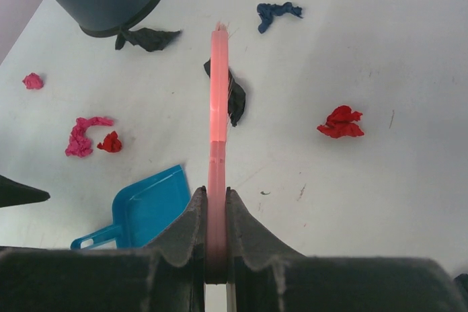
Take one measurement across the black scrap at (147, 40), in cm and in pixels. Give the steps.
Physical size ≈ 4.3 cm
Opposite edges: (147, 51), (148, 28)
Size in the image = √((148 - 147)² + (51 - 28)²) = 23 px
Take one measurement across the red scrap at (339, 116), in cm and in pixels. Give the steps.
Physical size ≈ 3.9 cm
Opposite edges: (339, 106), (341, 136)
Size in the image = √((341 - 339)² + (136 - 106)²) = 30 px
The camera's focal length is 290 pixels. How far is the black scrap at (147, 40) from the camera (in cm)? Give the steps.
Distance = focal length · physical size / size in the image = 290 · 4.3 / 23 = 54.2 cm
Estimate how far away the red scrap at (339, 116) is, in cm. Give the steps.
Distance = focal length · physical size / size in the image = 290 · 3.9 / 30 = 37.7 cm
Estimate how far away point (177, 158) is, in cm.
43.6
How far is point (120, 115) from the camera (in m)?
0.51
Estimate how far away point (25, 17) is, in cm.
78.9
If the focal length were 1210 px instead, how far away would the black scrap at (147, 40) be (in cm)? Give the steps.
Distance = focal length · physical size / size in the image = 1210 · 4.3 / 23 = 226.2 cm
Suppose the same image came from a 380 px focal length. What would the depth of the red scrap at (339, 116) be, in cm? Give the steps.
Distance = focal length · physical size / size in the image = 380 · 3.9 / 30 = 49.4 cm
